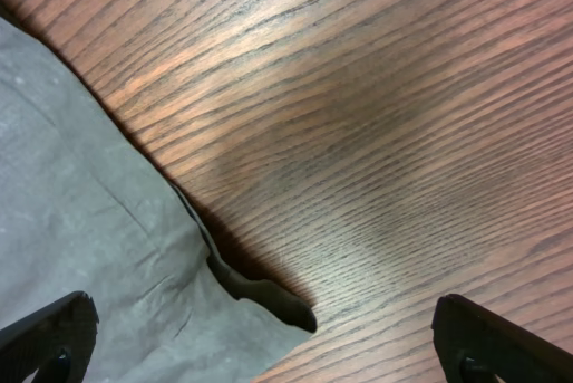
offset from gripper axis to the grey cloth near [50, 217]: left 126 millimeters; down 36 millimeters
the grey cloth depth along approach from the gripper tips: 110 millimeters
